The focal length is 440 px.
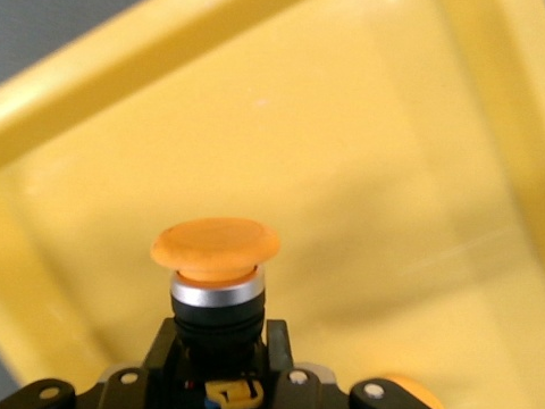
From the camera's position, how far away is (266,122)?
0.657 feet

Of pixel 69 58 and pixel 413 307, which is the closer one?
pixel 69 58

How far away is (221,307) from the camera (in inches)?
4.96

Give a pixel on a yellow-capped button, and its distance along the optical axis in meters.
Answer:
(215,264), 0.125 meters

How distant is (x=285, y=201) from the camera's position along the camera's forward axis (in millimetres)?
210

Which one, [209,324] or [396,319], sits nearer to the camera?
[209,324]

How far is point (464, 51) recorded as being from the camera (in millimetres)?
194

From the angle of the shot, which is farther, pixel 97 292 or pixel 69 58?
pixel 97 292

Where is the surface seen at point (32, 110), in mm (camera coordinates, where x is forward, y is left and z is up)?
(170, 97, 38)

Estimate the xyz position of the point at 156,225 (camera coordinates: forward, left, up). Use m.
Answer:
(0.212, 0.057, -0.010)

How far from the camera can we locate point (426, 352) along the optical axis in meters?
0.233

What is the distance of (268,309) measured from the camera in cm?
22.5

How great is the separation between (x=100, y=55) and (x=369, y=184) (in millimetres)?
130

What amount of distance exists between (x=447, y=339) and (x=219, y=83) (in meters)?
0.171

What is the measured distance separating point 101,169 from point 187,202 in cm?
4.4

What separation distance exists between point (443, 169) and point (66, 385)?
17.6 centimetres

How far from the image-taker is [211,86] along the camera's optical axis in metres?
0.195

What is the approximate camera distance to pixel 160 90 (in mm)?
195
